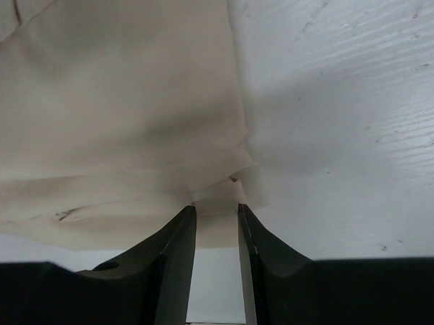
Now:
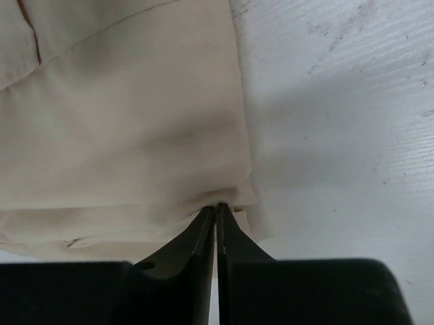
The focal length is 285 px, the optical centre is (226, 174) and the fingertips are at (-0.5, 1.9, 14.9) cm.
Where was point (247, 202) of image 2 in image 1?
[243, 168]
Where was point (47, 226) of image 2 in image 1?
[38, 199]
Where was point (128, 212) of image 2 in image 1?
[124, 182]
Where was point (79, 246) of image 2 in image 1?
[72, 219]
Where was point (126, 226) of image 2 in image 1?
[122, 196]
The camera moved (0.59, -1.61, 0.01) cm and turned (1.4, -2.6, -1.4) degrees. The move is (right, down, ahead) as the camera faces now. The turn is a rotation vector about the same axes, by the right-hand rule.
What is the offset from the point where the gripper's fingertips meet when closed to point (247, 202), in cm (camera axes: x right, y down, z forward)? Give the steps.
Match in image 1: (243, 168)
Lens distortion: small
Without the rotation = (243, 168) rotated by (-1.4, 2.6, 1.4) degrees = (256, 176)
Parallax in y = 176 − 202 = -26 px
Pixels from centre = 176 − 174 = 2 px
Depth = (focal length × move down − pixels from centre × move ahead) / parallax = (285 × (-1.61) − 2 × 0.01) / (-26) = (-458.85 − 0.02) / (-26) = -458.87 / (-26) = 17.6 cm
Right of the camera = (x − centre x) × depth / focal length = (247 − 226) × 17.6 / 285 = 1.3 cm
Down from the camera = (y − centre y) × depth / focal length = (202 − 174) × 17.6 / 285 = 1.7 cm
From the fingertips = (right, down, depth) − fingertips = (1.3, 1.7, 17.6) − (-0.5, 1.9, 14.9) = (1.8, -0.2, 2.7) cm
Between the fingers? no
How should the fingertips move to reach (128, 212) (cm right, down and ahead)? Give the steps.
Match in image 1: (124, 182)
Lens distortion: small
Without the rotation = (124, 182) rotated by (-1.4, 2.6, 1.4) degrees = (138, 186)
Parallax in y = 186 − 212 = -26 px
Pixels from centre = 186 − 174 = 12 px
Depth = (focal length × move down − pixels from centre × move ahead) / parallax = (285 × (-1.61) − 12 × 0.01) / (-26) = (-458.85 − 0.12) / (-26) = -458.97 / (-26) = 17.7 cm
Right of the camera = (x − centre x) × depth / focal length = (128 − 226) × 17.7 / 285 = -6.1 cm
Down from the camera = (y − centre y) × depth / focal length = (212 − 174) × 17.7 / 285 = 2.4 cm
From the fingertips = (right, down, depth) − fingertips = (-6.1, 2.4, 17.7) − (-0.5, 1.9, 14.9) = (-5.6, 0.5, 2.8) cm
Between the fingers? no
